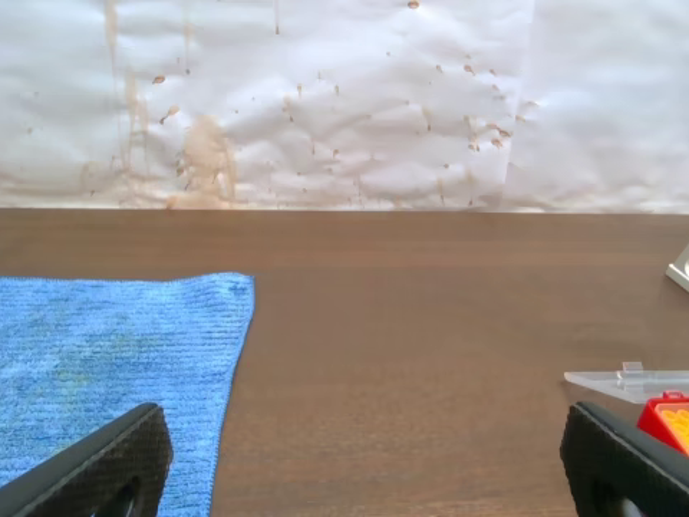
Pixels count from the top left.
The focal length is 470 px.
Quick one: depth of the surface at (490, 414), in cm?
33cm

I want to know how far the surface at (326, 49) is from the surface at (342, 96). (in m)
0.06m

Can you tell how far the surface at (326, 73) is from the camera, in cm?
55cm

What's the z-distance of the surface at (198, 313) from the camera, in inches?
16in

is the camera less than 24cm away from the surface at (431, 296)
no

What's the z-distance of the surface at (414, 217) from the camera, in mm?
615mm

